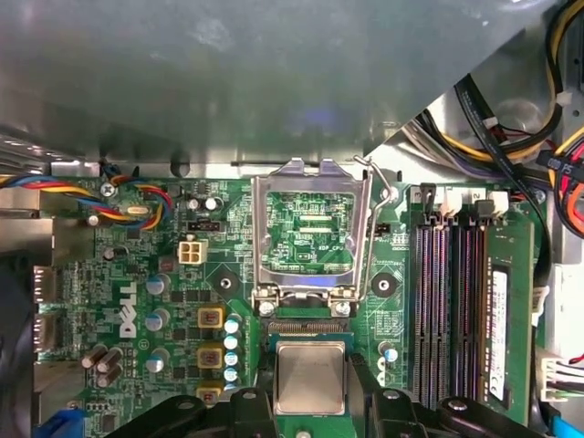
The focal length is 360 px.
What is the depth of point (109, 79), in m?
0.075
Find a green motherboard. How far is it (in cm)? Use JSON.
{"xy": [157, 310], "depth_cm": 17.1}
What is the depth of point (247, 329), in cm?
17.3
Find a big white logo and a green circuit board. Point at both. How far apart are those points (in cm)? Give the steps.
Big white logo: pixel (129, 312), depth ≈ 17.2 cm
Green circuit board: pixel (94, 285), depth ≈ 17.1 cm
Gap across the image ≈ 2.1 cm
Depth gap = 17.2 - 17.1 = 0.1 cm
Straight-line distance = sqrt(gap across the image^2 + depth gap^2) = sqrt(2.1^2 + 0.1^2) = 2.1 cm
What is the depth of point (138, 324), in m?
0.172
